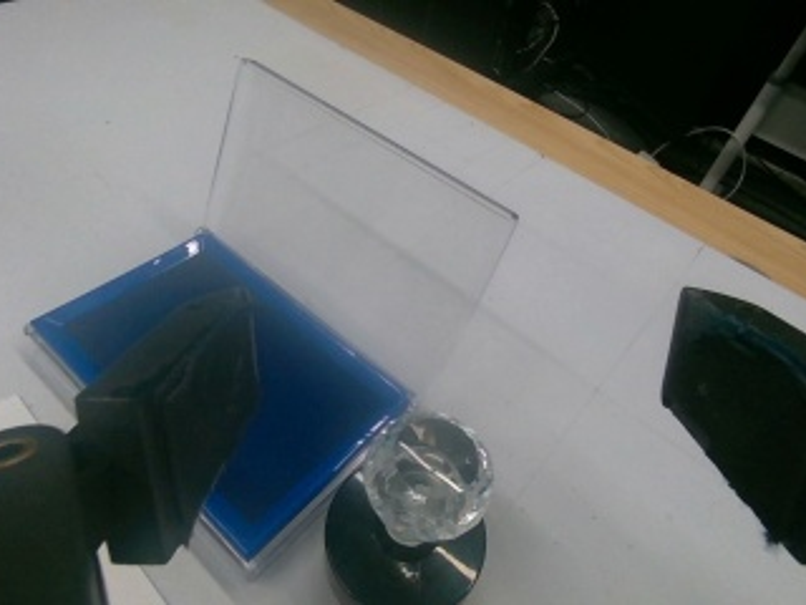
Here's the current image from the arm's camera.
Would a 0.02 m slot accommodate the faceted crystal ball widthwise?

no

